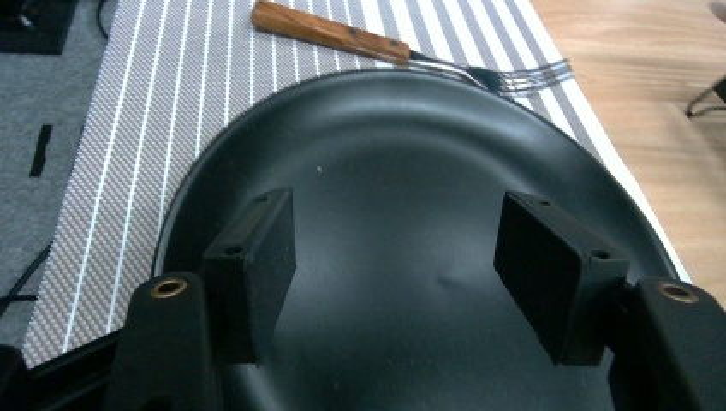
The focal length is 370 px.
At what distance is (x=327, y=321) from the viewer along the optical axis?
14.6 centimetres

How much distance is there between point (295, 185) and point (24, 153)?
3.126ft

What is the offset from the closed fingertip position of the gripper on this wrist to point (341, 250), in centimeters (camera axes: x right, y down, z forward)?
(-1.9, 1.2, 4.8)

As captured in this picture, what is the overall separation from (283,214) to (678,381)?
0.078m

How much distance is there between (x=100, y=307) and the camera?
0.454 feet

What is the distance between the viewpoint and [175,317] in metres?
0.059

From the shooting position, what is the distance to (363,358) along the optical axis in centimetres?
14.2

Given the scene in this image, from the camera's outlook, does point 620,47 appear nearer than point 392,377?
No

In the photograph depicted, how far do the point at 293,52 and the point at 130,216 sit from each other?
0.134m

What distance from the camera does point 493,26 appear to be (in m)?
0.285

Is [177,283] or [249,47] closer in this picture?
[177,283]

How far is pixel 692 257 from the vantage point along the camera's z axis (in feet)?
0.677

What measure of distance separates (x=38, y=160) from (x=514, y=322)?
1013mm

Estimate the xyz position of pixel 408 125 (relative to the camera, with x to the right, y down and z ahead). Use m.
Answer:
(0.024, -0.043, 0.198)

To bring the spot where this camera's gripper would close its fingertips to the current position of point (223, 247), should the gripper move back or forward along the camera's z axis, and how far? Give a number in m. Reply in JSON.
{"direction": "back", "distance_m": 0.041}

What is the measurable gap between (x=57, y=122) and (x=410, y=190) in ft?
3.313

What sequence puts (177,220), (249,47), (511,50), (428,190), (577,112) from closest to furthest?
(177,220) < (428,190) < (249,47) < (577,112) < (511,50)

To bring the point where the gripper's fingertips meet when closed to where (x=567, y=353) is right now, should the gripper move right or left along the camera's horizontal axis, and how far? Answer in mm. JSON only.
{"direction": "right", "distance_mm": 33}

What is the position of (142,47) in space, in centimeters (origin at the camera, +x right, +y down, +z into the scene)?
(-12.4, -8.9, 20.7)

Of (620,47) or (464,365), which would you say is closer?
(464,365)

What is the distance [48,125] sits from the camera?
0.846m

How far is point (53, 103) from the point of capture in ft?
2.878

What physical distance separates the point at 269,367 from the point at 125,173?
10.9cm

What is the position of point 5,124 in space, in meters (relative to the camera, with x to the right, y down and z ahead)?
(-0.801, -0.184, 0.829)

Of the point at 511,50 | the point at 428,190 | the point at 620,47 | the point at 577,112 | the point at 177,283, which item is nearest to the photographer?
the point at 177,283

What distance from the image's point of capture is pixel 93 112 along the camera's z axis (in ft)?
0.591

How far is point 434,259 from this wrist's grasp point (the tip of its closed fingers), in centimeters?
6.2
